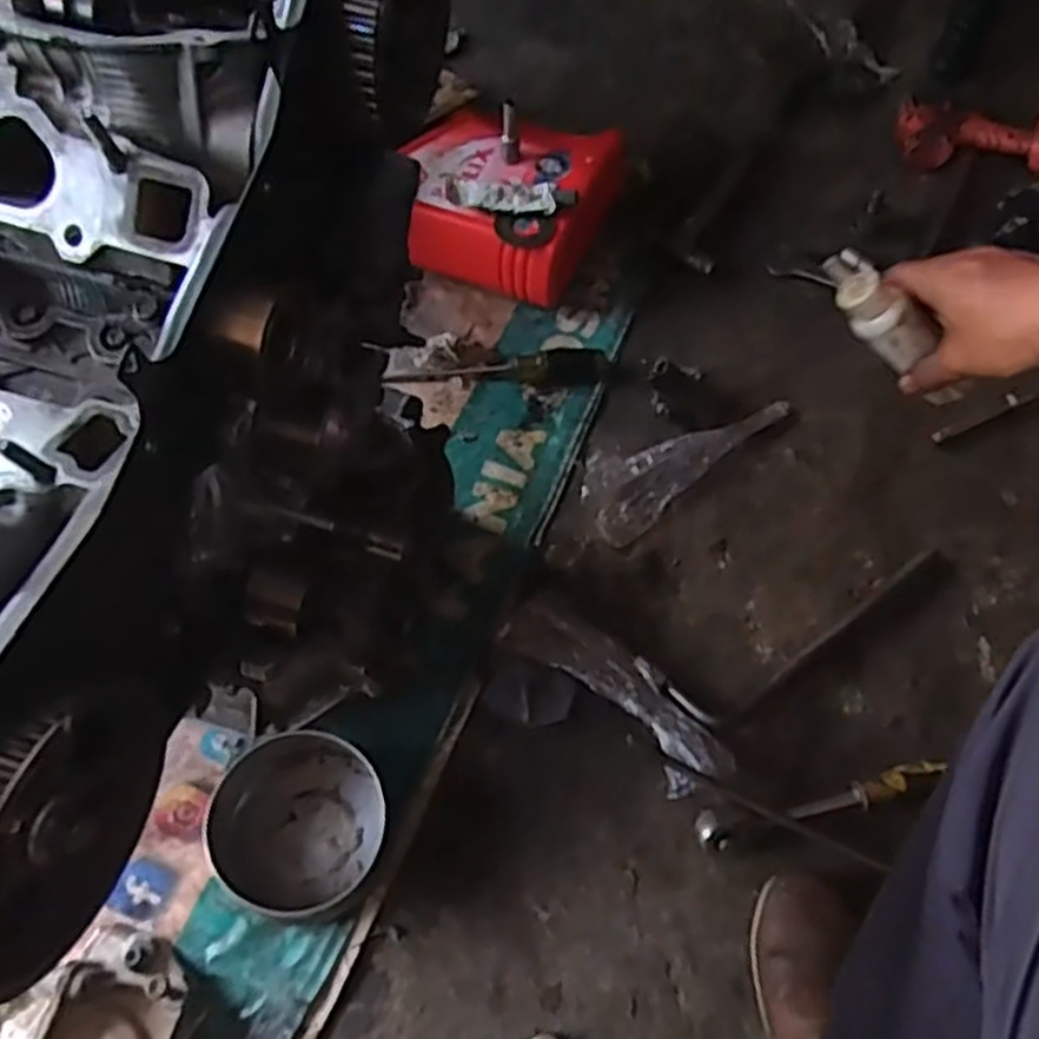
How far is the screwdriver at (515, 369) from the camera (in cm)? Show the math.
Edge pixels: (383, 376), (607, 376)
Actual size across the view ≈ 25.0 cm
Size in the image = 607 − 383 = 224 px
Focal length ≈ 870 px
Depth = focal length × actual size ÷ size in the image = 870 × 25.0 ÷ 224 = 97.1 cm
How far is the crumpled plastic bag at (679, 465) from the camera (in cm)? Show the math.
Edge pixels: (609, 546), (786, 401)
Actual size across the view ≈ 24.5 cm
Size in the image = √((786 − 609)² + (546 − 401)²) = 229 px
Depth = focal length × actual size ÷ size in the image = 870 × 24.5 ÷ 229 = 93.1 cm
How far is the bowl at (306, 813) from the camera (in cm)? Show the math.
Edge pixels: (297, 730), (297, 921)
Actual size across the view ≈ 16.4 cm
Size in the image = 921 − 730 = 191 px
Depth = focal length × actual size ÷ size in the image = 870 × 16.4 ÷ 191 = 74.7 cm
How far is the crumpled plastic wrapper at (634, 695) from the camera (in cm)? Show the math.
Edge pixels: (511, 615), (736, 764)
Actual size across the view ≈ 25.1 cm
Size in the image = √((736 − 511)² + (764 − 615)²) = 270 px
Depth = focal length × actual size ÷ size in the image = 870 × 25.1 ÷ 270 = 80.9 cm
